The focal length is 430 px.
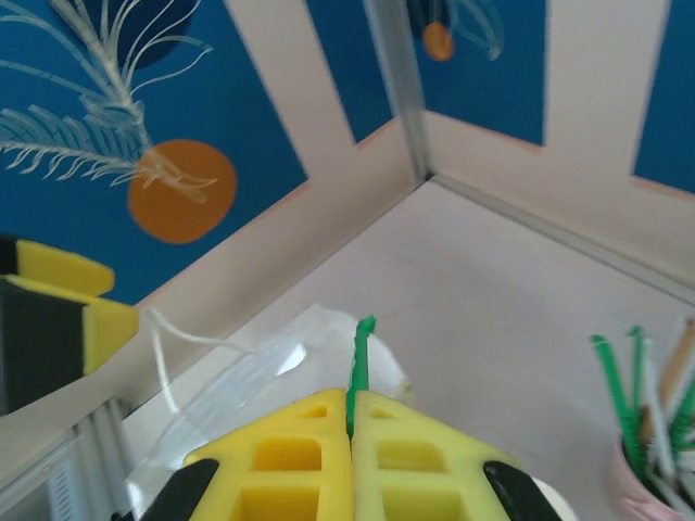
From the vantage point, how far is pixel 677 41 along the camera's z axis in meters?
0.410

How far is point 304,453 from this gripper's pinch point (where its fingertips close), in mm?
23

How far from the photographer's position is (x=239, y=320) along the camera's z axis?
79.5 centimetres

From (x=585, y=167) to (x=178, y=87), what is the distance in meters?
0.561

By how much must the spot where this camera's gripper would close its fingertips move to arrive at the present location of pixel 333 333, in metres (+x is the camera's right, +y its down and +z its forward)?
(-0.012, 0.033, 0.296)

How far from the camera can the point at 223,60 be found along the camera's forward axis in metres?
0.576

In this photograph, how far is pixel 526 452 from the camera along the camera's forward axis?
484mm

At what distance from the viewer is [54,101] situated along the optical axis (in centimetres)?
48.6

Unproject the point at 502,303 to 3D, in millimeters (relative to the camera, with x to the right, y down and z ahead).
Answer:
(229, 63, 621)

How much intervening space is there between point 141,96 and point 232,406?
40.6 cm

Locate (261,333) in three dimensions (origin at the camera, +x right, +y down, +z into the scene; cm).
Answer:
(-14.3, 12.4, 72.4)

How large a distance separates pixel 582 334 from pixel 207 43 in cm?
62.1

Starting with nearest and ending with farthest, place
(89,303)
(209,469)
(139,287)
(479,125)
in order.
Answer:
(209,469), (89,303), (139,287), (479,125)

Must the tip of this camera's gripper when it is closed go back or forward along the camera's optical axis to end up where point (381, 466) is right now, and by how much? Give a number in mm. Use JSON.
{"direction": "back", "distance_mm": 30}

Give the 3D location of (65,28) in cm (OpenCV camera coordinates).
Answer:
(-30.6, -25.4, 46.3)

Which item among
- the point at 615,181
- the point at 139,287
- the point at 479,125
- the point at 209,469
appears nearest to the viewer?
the point at 209,469

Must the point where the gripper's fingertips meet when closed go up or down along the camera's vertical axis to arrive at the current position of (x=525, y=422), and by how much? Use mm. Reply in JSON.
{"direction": "down", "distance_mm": 160}

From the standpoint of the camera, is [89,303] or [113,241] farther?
[113,241]

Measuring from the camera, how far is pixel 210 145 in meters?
0.621

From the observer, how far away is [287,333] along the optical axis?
0.374 meters

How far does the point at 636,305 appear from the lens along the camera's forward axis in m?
0.557

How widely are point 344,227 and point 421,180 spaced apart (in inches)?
7.74

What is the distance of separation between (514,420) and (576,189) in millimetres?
345

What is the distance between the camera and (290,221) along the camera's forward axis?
0.778 meters

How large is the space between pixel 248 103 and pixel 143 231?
9.54 inches

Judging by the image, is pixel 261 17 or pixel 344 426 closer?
pixel 344 426
